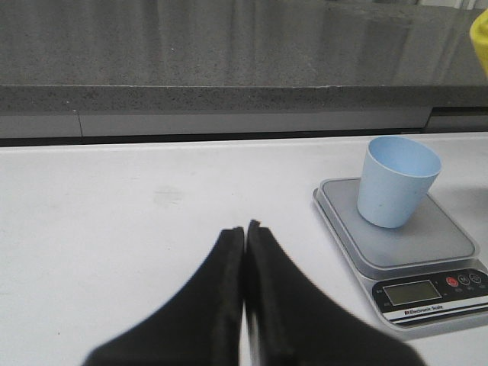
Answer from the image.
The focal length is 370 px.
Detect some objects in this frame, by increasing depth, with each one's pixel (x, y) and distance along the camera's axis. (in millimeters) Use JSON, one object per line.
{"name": "light blue cup", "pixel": [398, 172], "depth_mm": 363}
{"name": "gray electronic scale", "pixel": [426, 271], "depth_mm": 388}

